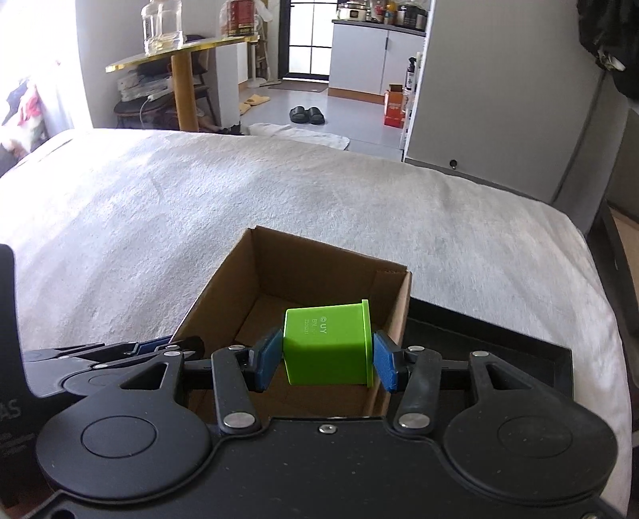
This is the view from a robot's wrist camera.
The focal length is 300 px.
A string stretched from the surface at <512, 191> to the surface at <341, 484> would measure 177.7 cm.
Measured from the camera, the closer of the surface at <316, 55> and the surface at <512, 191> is the surface at <512, 191>.
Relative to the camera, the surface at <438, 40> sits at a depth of 101.0 cm.
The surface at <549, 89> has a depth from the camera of 94.8 cm.
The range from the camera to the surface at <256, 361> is 9.6 cm.
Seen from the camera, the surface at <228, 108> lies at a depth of 160.4 cm.
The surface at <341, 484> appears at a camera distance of 4.0 cm.
